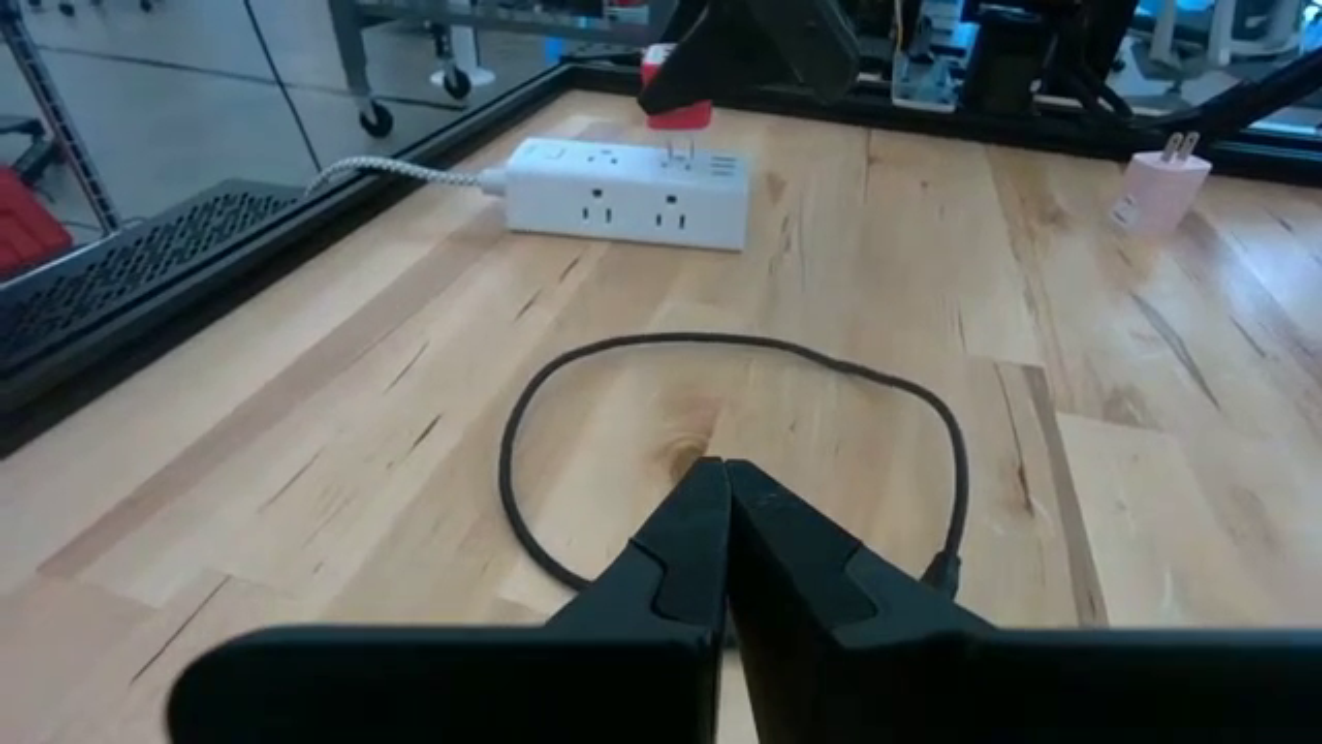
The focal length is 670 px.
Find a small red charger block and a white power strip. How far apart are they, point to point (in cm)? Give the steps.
Small red charger block: pixel (686, 120), depth ≈ 33.6 cm
White power strip: pixel (616, 193), depth ≈ 36.2 cm
Offset in the image plane ≈ 4.7 cm
Depth offset = 36.2 − 33.6 = 2.6 cm
Total distance = √(offset in the image plane² + depth offset²) = √(4.7² + 2.6²) = 5.4 cm
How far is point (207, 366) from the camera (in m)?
0.272
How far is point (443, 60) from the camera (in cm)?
279.1
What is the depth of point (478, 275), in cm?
34.1
